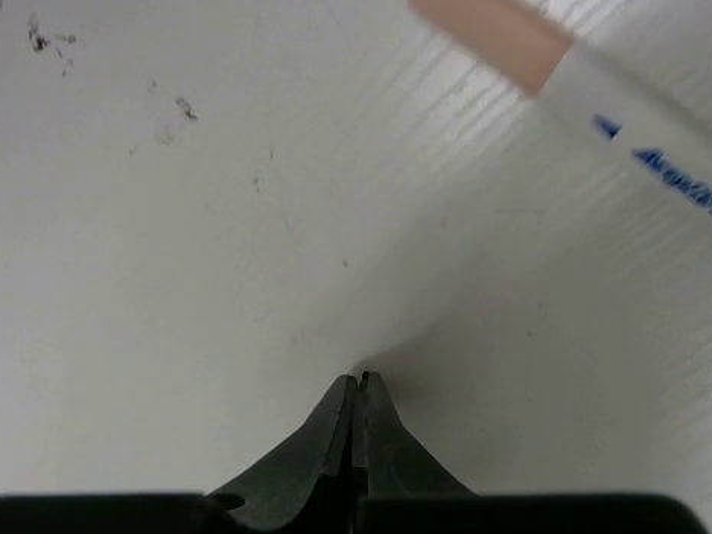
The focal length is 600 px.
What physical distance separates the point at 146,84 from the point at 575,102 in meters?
0.101

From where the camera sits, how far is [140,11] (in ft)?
0.482

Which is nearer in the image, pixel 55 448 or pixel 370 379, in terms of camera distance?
pixel 370 379

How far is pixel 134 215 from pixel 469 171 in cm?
9.1

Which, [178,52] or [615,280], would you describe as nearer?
[615,280]

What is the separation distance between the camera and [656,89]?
113mm

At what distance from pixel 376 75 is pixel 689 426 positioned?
4.05 inches

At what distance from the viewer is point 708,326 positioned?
0.395 ft

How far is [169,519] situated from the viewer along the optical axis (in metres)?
0.032

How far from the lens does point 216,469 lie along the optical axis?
7.18 inches

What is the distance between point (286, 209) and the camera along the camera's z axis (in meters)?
0.148

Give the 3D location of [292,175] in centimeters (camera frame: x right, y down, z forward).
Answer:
(-1.5, -2.1, 14.4)

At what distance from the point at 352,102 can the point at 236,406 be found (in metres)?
0.091

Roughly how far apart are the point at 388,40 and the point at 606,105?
0.046 m

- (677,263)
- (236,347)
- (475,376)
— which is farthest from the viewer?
(236,347)

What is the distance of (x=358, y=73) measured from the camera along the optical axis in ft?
0.433

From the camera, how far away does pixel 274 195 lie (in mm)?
148

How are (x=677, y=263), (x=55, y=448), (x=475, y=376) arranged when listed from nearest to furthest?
(x=677, y=263) → (x=475, y=376) → (x=55, y=448)

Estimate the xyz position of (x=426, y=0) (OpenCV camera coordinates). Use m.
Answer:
(0.014, -0.053, 0.123)

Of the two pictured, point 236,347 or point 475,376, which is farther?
point 236,347

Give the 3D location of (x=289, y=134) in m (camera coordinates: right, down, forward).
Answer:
(-0.015, -0.030, 0.142)

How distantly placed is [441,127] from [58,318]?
0.133m

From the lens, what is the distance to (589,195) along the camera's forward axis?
122 mm
